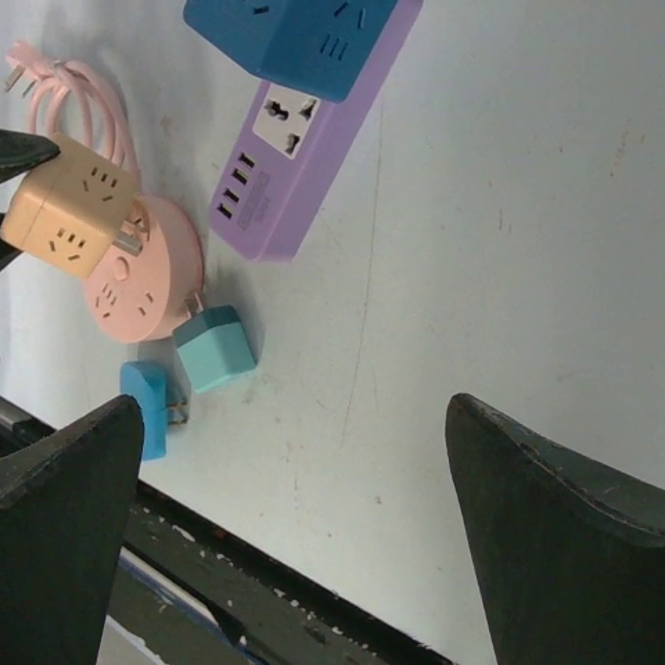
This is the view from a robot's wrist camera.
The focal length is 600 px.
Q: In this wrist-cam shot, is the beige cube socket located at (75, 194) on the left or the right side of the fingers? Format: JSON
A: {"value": "left"}
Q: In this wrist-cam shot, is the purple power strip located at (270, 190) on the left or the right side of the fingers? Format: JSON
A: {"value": "left"}
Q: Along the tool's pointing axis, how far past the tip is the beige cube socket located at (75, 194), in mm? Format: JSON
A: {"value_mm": 193}
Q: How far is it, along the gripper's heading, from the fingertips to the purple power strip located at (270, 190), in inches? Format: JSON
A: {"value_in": 7.1}
